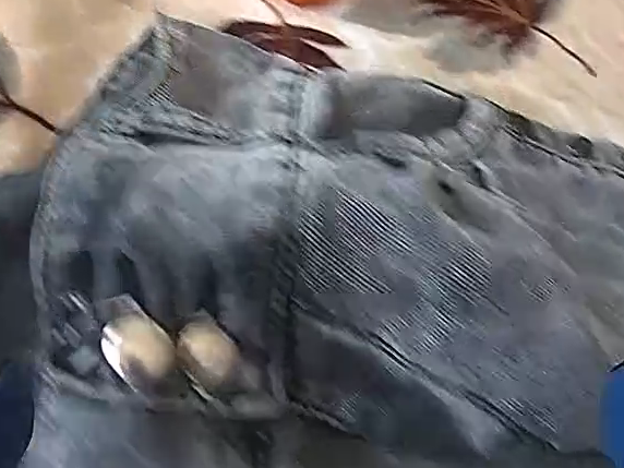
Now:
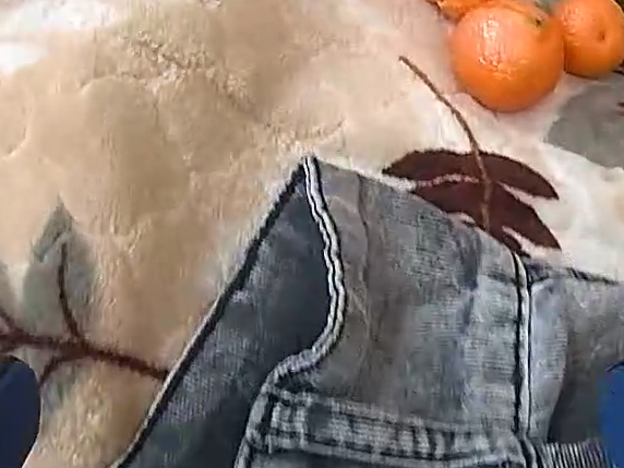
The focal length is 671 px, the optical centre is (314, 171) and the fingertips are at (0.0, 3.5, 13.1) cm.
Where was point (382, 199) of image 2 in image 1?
[205, 35]
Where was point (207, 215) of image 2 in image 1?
[92, 49]
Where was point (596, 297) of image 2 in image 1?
[361, 78]
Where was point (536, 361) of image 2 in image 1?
[307, 104]
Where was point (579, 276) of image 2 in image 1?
[349, 72]
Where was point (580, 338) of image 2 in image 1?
[347, 99]
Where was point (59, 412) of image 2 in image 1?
out of view
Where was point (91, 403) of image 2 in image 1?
[11, 136]
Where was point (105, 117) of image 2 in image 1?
out of view
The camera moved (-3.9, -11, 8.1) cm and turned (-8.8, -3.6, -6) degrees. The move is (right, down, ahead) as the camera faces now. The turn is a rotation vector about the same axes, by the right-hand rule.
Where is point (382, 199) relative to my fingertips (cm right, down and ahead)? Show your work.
In image 1: (205, 35)
Lens distortion: small
Corrected for the turn = (205, 35) rotated by (8.8, 3.6, 6) degrees = (265, -84)
Shift in y = -84 - 199 = -283 px
Pixels from centre = -84 - 171 = -255 px
Depth = (focal length * move down - pixels from centre * move ahead) / shift = (671 * (-11) - (-255) * 8.1) / (-283) = (-7381 - (-2065.5)) / (-283) = -5315.5 / (-283) = 18.8 cm
Right of the camera = (x - centre x) * depth / focal length = (382 - 314) * 18.8 / 671 = 1.9 cm
Down from the camera = (y - centre y) * depth / focal length = (199 - 171) * 18.8 / 671 = 0.8 cm
From the fingertips = (right, down, depth) - fingertips = (1.9, 0.8, 18.8) - (0.0, 3.5, 13.1) = (1.9, -2.7, 5.7) cm
Between the fingers? no
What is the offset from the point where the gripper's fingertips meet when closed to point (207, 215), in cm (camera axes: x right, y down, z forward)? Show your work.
In image 1: (92, 49)
Lens distortion: large, but it mostly cancels out here
Corrected for the turn = (92, 49) rotated by (8.8, 3.6, 6) degrees = (149, -79)
Shift in y = -79 - 215 = -294 px
Pixels from centre = -79 - 171 = -250 px
Depth = (focal length * move down - pixels from centre * move ahead) / shift = (671 * (-11) - (-250) * 8.1) / (-294) = (-7381 - (-2025)) / (-294) = -5356 / (-294) = 18.2 cm
Right of the camera = (x - centre x) * depth / focal length = (207 - 314) * 18.2 / 671 = -2.9 cm
Down from the camera = (y - centre y) * depth / focal length = (215 - 171) * 18.2 / 671 = 1.2 cm
From the fingertips = (right, down, depth) - fingertips = (-2.9, 1.2, 18.2) - (0.0, 3.5, 13.1) = (-2.9, -2.3, 5.1) cm
Between the fingers? no
